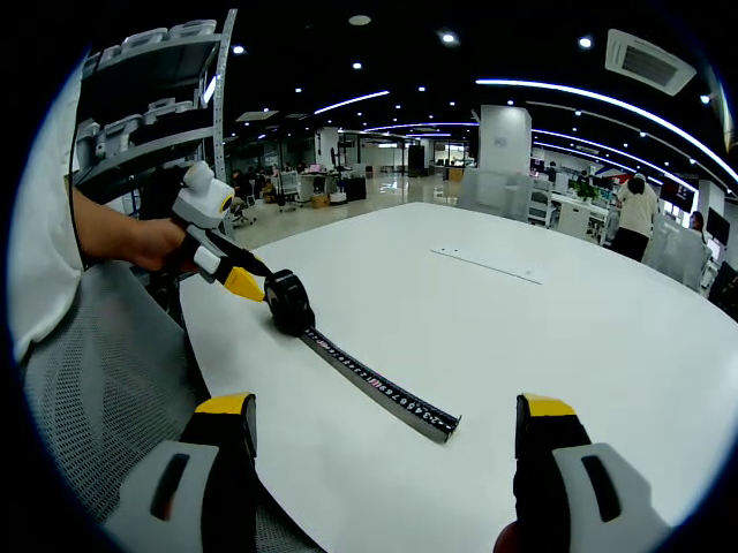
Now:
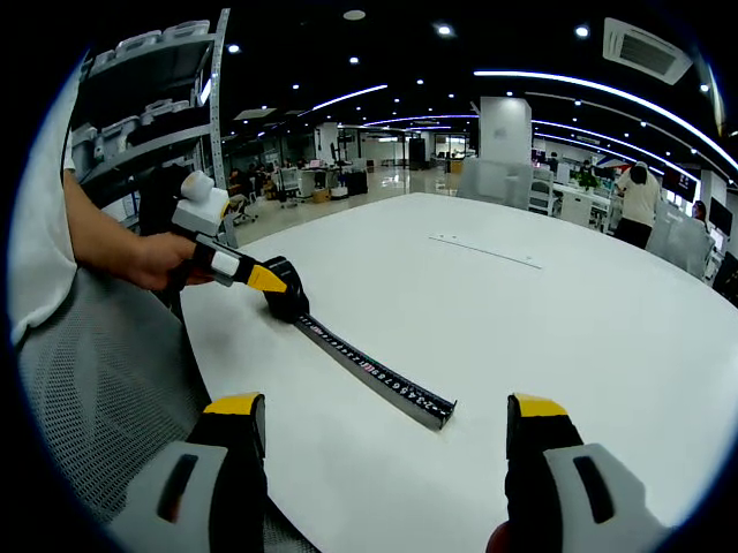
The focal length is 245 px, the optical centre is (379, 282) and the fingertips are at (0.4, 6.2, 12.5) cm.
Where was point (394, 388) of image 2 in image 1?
[402, 404]
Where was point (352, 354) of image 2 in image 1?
[359, 369]
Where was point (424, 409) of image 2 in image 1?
[430, 423]
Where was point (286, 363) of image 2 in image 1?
[292, 375]
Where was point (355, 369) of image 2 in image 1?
[363, 384]
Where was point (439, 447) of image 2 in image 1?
[444, 459]
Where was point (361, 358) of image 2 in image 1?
[368, 374]
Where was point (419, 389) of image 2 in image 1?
[425, 405]
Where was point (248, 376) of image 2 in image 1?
[251, 384]
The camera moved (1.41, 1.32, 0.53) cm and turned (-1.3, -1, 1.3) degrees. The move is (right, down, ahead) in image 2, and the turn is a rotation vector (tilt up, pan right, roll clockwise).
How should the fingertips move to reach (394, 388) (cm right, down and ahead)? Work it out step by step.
In image 1: (402, 404)
Lens distortion: small
With the camera's turn undone = (402, 404) rotated by (1.3, 1, -1.3) degrees = (409, 397)
Parallax in x = 409 - 394 = 15 px
Pixels from centre = 409 - 379 = 30 px
Depth = (focal length * move right - pixels from centre * move ahead) / parallax = (245 * 1.41 - 30 * 0.53) / 15 = (345.45 - 15.9) / 15 = 329.55 / 15 = 22.0 cm
Right of the camera ≈ 1.5 cm
Down from the camera ≈ 10.1 cm
Offset = (right, down, depth) - fingertips = (1.5, 10.1, 22.0) - (0.4, 6.2, 12.5) = (1.1, 3.9, 9.5) cm
Would the fingertips close on that exact spot? no
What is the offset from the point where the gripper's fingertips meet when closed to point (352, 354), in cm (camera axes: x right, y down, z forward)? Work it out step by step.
In image 1: (359, 369)
Lens distortion: small
With the camera's turn undone = (359, 369) rotated by (1.3, 1, -1.3) degrees = (365, 363)
Parallax in x = 365 - 352 = 13 px
Pixels from centre = 365 - 379 = -14 px
Depth = (focal length * move right - pixels from centre * move ahead) / parallax = (245 * 1.41 - (-14) * 0.53) / 13 = (345.45 - (-7.42)) / 13 = 352.87 / 13 = 27.1 cm
Right of the camera ≈ -3.1 cm
Down from the camera ≈ 8.2 cm
Offset = (right, down, depth) - fingertips = (-3.1, 8.2, 27.1) - (0.4, 6.2, 12.5) = (-3.5, 2.0, 14.6) cm
Would the fingertips close on that exact spot? no
